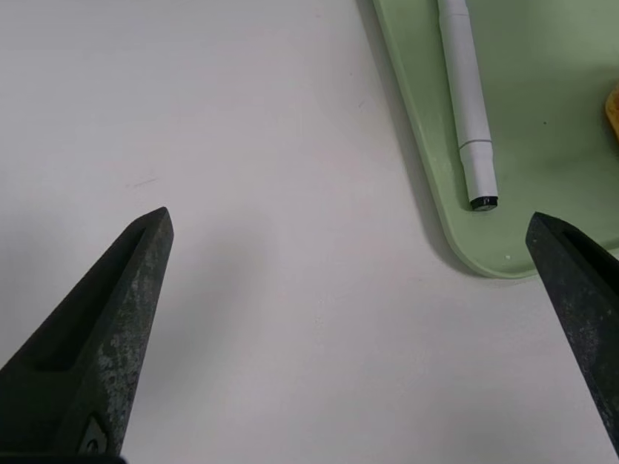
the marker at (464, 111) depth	10.6 in
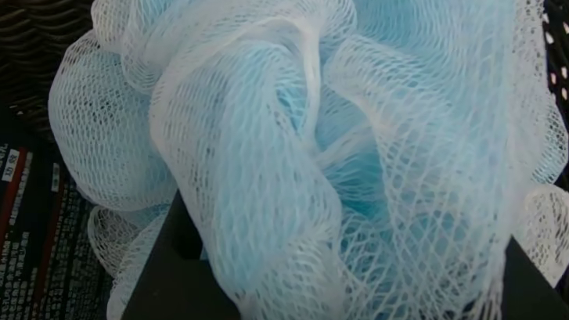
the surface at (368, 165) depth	2.7 in
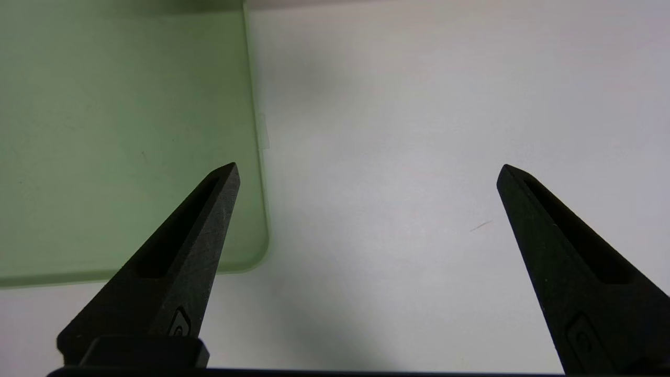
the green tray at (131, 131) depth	11.8 in
